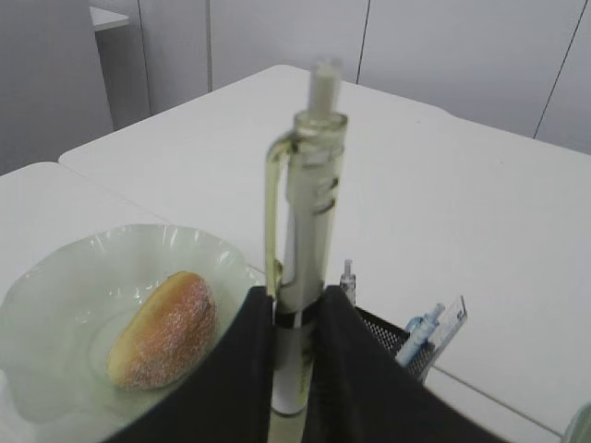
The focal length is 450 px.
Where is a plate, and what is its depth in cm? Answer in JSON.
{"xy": [66, 311], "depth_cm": 42.1}
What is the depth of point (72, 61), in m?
1.26
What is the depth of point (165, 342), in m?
0.36
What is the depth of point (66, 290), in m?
0.43
